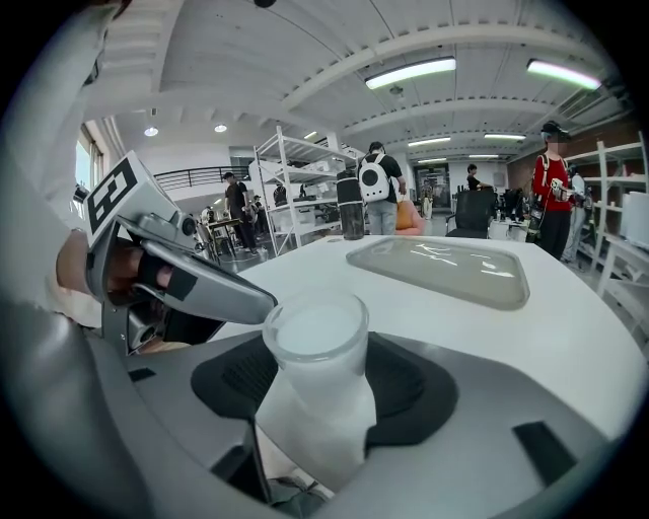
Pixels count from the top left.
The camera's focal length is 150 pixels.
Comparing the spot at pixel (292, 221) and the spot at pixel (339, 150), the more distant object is the spot at pixel (339, 150).
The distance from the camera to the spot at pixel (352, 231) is 0.57m.
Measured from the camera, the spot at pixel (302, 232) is 2.10m away.
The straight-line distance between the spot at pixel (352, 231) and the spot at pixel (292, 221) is 1.49m.
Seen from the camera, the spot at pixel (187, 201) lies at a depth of 5.44m.
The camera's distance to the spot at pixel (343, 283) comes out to 0.28m.
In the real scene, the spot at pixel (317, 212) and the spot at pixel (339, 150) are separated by 2.10m, point to point.
